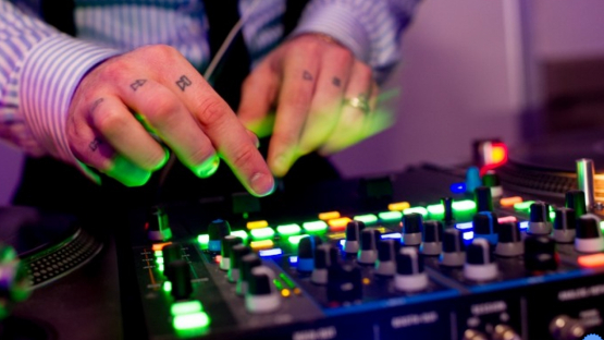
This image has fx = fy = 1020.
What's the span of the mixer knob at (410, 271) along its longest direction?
about 0.9 inches
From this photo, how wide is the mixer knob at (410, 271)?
about 0.6 inches
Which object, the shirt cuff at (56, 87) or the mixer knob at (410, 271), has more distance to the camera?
the shirt cuff
